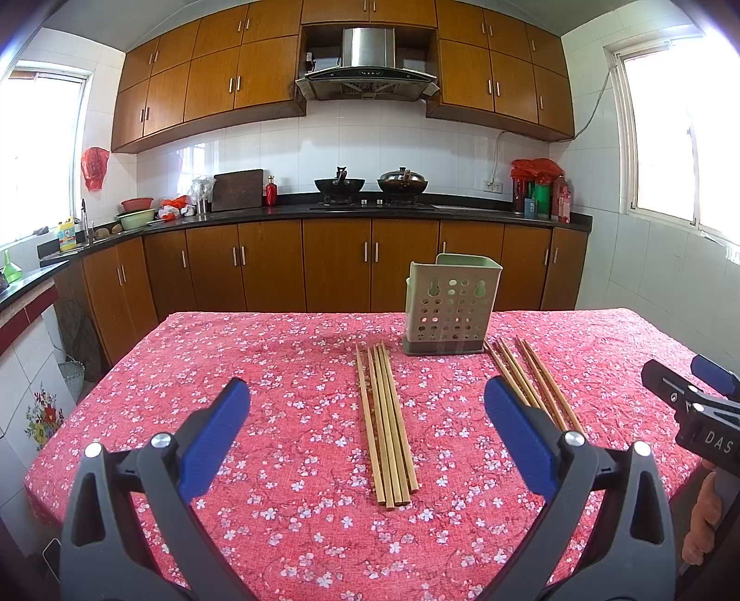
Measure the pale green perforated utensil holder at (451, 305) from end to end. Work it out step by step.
Real span ≈ 15.6 cm
Endpoints: (450, 354), (455, 254)
Apparent span = sqrt((455 - 450)^2 + (354 - 254)^2) = 100 px
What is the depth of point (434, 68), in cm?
139.7
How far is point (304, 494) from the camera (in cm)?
19.9
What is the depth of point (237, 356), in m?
0.396
